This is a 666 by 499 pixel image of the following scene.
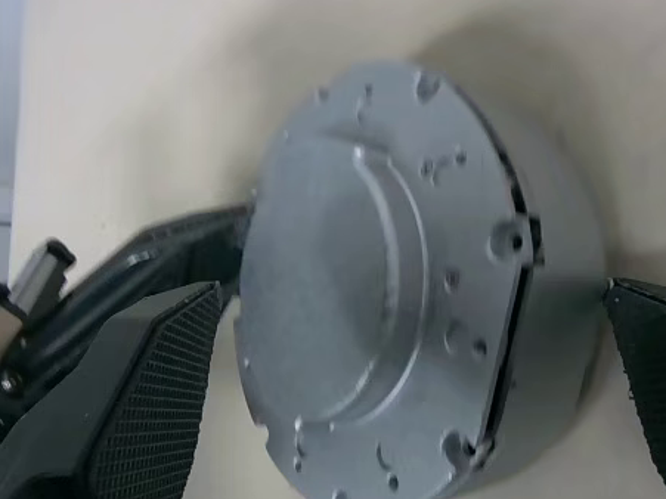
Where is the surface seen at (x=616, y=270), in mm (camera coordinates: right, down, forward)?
(53, 4, 107)

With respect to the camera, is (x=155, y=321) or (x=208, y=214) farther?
(x=208, y=214)

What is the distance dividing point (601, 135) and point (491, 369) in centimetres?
5.4

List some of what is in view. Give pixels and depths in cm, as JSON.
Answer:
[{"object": "lid", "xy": [366, 290], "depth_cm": 10.0}, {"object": "motor housing", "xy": [550, 259], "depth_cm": 8.8}]

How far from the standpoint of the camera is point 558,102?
116mm

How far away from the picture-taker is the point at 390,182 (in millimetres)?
100

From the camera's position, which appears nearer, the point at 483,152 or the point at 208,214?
the point at 483,152

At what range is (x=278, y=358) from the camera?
12.5 centimetres

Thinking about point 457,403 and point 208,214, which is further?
point 208,214

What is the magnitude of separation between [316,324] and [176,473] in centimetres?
4.0

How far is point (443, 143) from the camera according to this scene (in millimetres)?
95

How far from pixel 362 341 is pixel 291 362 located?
0.025m

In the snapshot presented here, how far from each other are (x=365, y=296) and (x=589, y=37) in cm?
6.8

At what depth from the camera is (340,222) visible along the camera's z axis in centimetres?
10.7

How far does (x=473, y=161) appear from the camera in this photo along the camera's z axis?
0.090 meters

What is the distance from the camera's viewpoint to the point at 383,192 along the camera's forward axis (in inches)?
3.88

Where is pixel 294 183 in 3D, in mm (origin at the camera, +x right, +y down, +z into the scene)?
(-8, -14, 120)

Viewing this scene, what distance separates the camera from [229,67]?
0.768 feet
